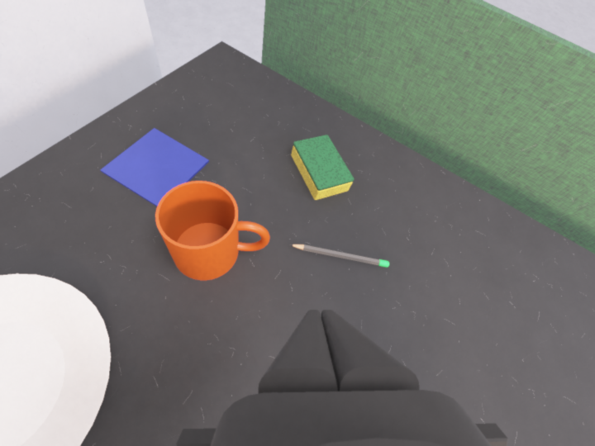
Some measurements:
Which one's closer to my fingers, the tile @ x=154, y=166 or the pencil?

pencil

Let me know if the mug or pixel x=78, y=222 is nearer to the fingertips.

mug

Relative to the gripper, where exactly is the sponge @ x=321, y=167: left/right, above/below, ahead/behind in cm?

right by 2.4, then up by 9.6, then forward by 31.3

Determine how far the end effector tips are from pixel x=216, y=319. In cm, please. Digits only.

23.5

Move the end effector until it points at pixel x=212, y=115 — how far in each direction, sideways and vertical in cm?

left by 15.2, then up by 18.4

